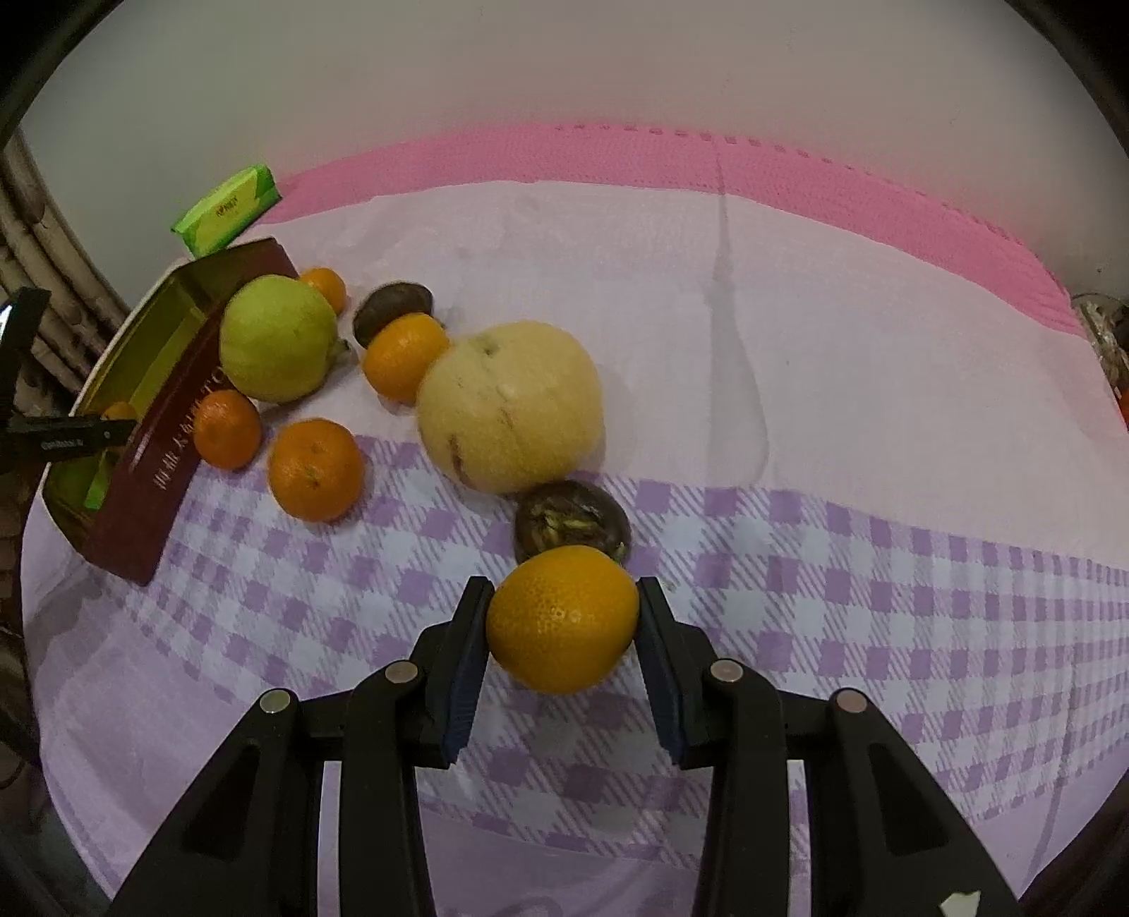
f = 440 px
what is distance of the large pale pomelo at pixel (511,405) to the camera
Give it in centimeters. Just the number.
12.6
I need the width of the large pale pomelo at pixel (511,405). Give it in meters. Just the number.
0.060
